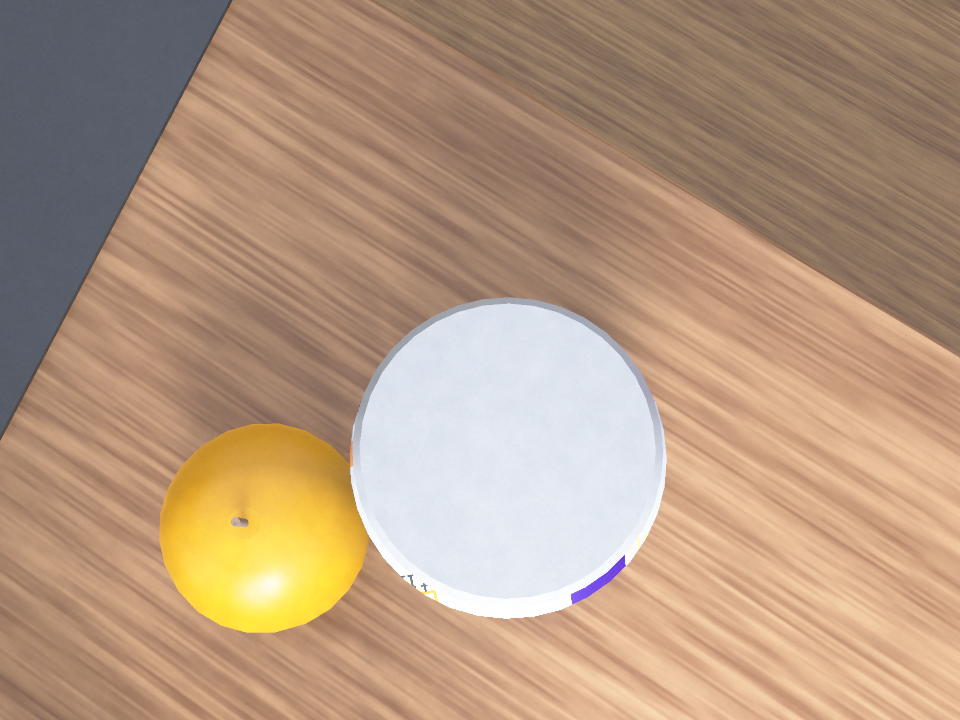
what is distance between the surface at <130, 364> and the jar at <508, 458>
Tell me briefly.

Straight line: 6.8 inches.

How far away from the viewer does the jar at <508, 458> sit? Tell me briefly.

Roughly 10.3 inches from the viewpoint.

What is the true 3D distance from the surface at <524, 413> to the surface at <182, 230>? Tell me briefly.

About 7.0 inches apart.

